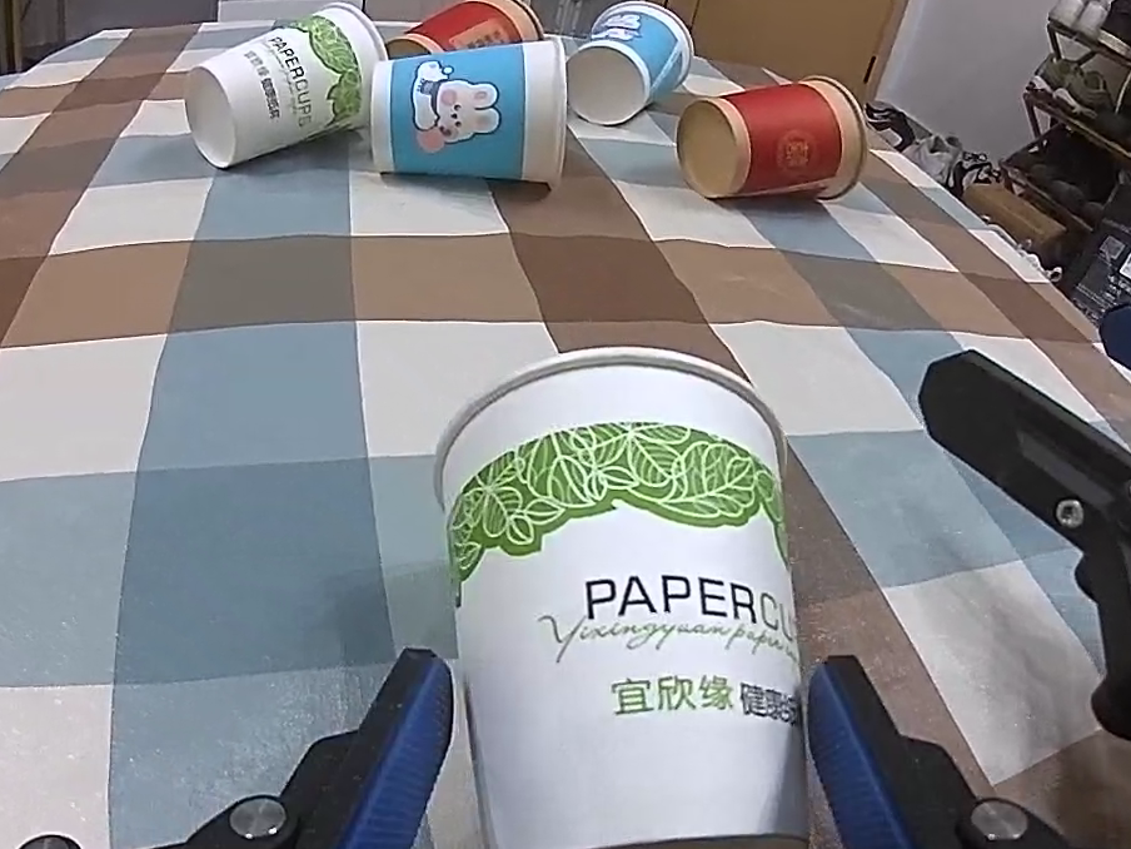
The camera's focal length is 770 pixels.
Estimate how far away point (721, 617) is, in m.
0.105
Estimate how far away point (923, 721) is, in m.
0.177
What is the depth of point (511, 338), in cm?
25.2
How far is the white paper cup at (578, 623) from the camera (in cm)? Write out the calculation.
Actual size ~ 5.2 cm
Opposite edges: (458, 635), (793, 604)
Size in the image = sqrt((793 - 458)**2 + (635 - 604)**2) = 336 px
Depth = focal length * actual size / size in the image = 770 * 5.2 / 336 = 11.9 cm
